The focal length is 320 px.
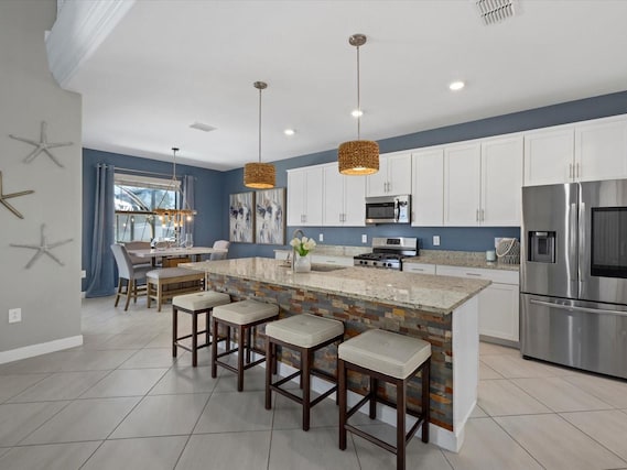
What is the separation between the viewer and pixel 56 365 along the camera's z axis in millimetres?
2988

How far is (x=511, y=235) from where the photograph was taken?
12.1ft

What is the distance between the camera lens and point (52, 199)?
10.9ft

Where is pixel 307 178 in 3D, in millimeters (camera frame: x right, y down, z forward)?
(-81, -939, 5438)

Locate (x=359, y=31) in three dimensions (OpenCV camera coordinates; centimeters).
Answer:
(32, -138, 219)

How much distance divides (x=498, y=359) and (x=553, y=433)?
1141 mm

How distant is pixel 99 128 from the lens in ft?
14.9

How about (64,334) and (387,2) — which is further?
(64,334)

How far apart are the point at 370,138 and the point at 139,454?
4.35 meters

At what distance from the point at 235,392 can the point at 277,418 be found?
0.50m

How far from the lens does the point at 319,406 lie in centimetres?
230

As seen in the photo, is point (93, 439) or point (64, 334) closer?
point (93, 439)

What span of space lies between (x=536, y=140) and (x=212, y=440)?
386 cm

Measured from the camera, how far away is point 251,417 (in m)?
2.16

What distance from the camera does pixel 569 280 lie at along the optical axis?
2807mm

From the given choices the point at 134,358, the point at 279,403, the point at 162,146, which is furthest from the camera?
the point at 162,146

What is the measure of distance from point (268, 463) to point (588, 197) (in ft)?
10.5

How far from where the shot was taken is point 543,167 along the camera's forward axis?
3.23 meters

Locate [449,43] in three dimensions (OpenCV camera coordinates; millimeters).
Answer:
(979, -1379, 2298)

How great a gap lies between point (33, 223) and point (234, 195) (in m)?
4.24

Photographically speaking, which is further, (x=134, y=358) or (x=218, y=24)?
(x=134, y=358)

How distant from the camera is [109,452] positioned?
1850 millimetres

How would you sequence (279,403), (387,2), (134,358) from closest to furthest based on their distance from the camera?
(387,2) < (279,403) < (134,358)
